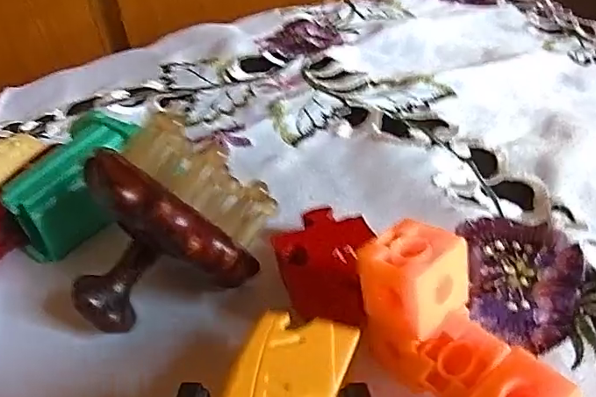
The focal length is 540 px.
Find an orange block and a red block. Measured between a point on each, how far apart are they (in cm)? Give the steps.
Orange block: at (412, 270), depth: about 12.1 cm
Red block: at (315, 257), depth: about 16.8 cm
Offset across the image: about 1.9 cm
Depth offset = 16.8 - 12.1 = 4.7 cm
Straight-line distance = sqrt(offset across the image^2 + depth offset^2) = sqrt(1.9^2 + 4.7^2) = 5.1 cm
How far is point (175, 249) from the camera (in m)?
0.14
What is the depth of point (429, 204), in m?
0.20
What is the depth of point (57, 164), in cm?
20.0
